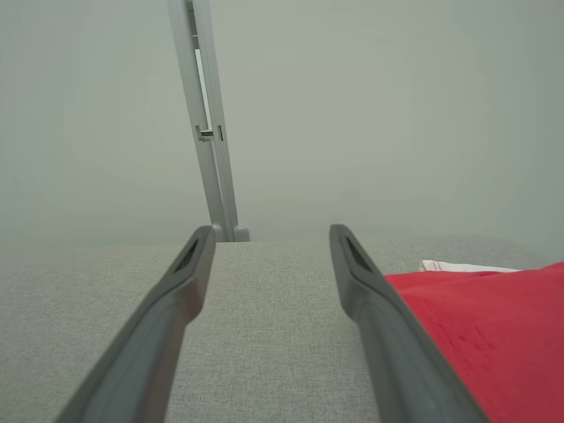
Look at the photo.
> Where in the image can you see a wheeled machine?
no wheeled machine in view
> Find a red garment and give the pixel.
(508, 335)
